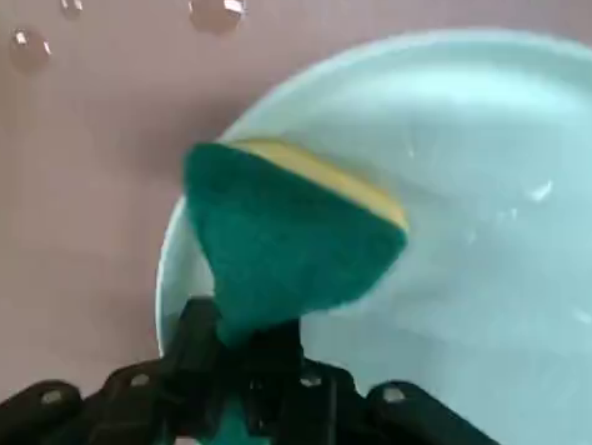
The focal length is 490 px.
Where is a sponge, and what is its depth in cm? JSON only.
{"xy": [297, 236], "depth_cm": 13.1}
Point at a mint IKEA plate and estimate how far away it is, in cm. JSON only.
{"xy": [520, 144], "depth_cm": 14.2}
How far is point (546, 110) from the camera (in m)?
0.14
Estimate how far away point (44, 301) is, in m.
0.20
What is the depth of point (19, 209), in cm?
18.9
